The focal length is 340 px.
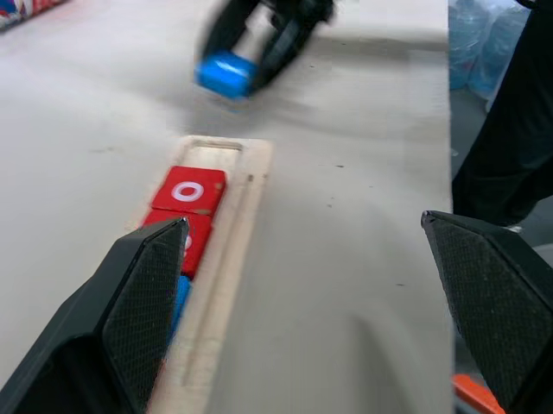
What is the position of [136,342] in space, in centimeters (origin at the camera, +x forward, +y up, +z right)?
(6.6, -2.6, -2.7)

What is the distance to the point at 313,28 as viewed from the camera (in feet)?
0.70

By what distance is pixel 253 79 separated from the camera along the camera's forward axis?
0.19 metres

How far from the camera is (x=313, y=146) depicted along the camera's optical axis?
211 mm

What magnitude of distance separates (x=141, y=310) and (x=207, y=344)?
6.5 cm

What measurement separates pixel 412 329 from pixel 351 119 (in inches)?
5.83

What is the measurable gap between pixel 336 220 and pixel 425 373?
0.08m

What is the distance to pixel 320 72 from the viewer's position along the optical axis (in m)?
0.28

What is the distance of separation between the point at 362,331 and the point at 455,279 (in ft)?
0.18

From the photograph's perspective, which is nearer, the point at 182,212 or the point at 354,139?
the point at 182,212

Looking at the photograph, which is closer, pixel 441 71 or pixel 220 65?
pixel 220 65

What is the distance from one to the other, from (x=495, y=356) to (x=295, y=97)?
0.713ft

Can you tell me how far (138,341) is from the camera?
6.6 cm

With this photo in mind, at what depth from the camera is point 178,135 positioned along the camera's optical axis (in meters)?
0.22

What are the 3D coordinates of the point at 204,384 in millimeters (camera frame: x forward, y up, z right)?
(117, -61, -25)

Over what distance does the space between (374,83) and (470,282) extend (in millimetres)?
225

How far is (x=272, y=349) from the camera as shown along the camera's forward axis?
125 millimetres

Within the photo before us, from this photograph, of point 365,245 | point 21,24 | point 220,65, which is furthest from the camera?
point 21,24

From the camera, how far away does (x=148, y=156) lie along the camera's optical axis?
206 millimetres

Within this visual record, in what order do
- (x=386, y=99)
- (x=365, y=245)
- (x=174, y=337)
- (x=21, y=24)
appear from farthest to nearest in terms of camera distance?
1. (x=21, y=24)
2. (x=386, y=99)
3. (x=365, y=245)
4. (x=174, y=337)

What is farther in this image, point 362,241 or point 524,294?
point 362,241

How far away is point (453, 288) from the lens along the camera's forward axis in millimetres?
87

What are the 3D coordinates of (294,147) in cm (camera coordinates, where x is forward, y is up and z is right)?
(21.0, 3.7, 1.1)
